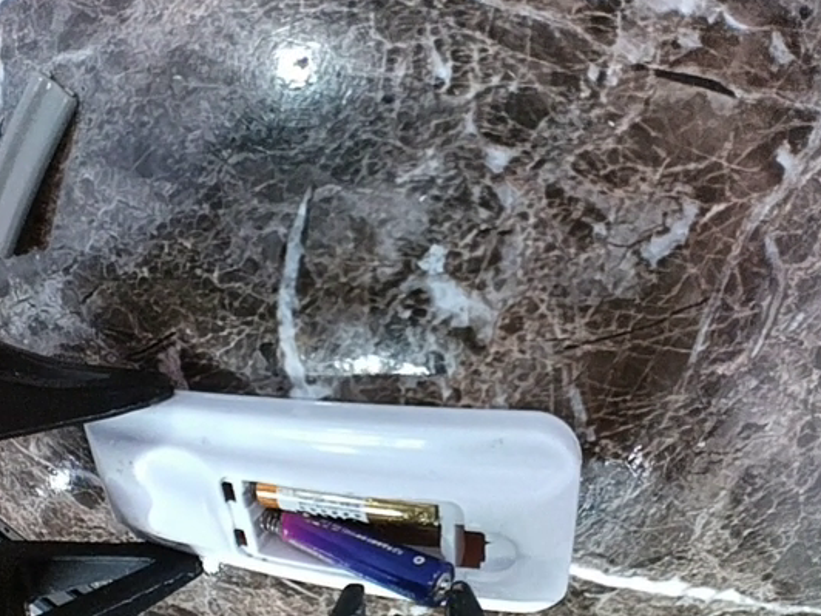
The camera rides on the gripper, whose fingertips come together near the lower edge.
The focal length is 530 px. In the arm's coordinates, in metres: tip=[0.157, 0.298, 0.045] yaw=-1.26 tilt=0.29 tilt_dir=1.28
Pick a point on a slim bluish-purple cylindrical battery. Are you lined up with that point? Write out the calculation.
Slim bluish-purple cylindrical battery: pixel (420, 578)
Going straight down, the gripper lands at: (419, 567)
Error right in the picture ≈ 0.001 m
Error up in the picture ≈ 0.000 m
Picture right, in the arm's axes = (cos(yaw), sin(yaw)) = (cos(-1.26), sin(-1.26)) = (0.306, -0.952)
Picture up, in the arm's axes = (-sin(yaw), cos(yaw)) = (0.952, 0.306)
Move = error right × picture right + error up × picture up = 0.001 × (0.306, -0.952) + 0.000 × (0.952, 0.306) = (0.000, -0.001) m
New position = tip + move = (0.157, 0.298) + (0.000, -0.001) = (0.157, 0.297) m
Length of the move = √(0.000² + (-0.001)²) = 0.001 m
Lined up (within 0.02 m)? 0.001 < 0.02, so yes
